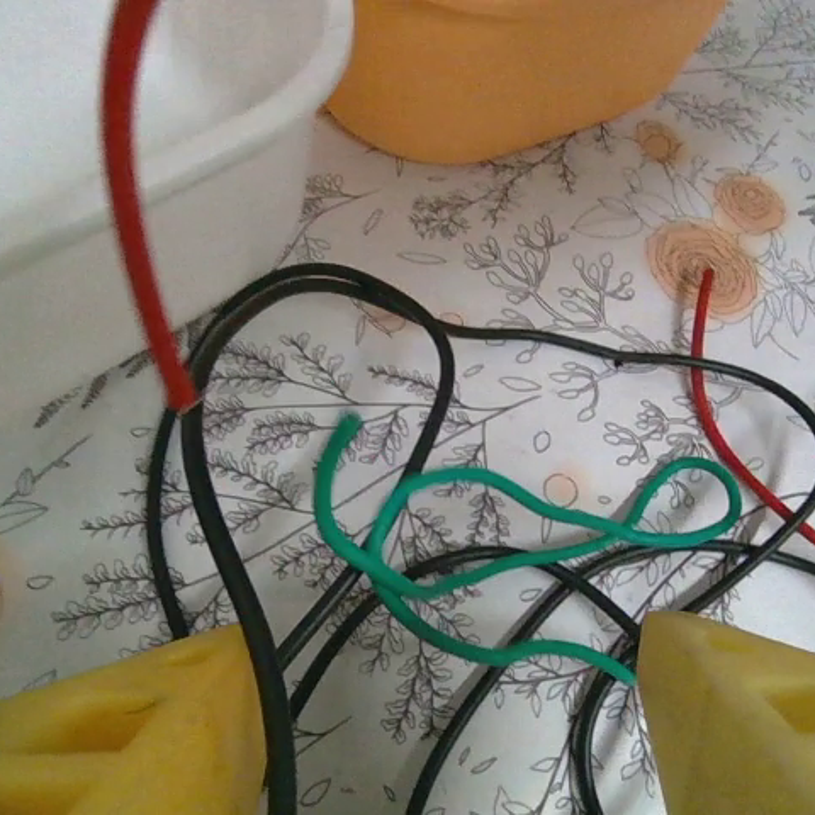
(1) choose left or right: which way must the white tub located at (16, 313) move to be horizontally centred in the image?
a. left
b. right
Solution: b
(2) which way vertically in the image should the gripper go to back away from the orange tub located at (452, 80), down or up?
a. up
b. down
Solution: b
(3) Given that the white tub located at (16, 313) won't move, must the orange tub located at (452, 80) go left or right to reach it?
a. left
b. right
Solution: a
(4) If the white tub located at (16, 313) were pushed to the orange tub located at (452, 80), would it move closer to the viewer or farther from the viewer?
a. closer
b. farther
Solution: b
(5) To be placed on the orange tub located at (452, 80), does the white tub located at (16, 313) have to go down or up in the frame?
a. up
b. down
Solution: a
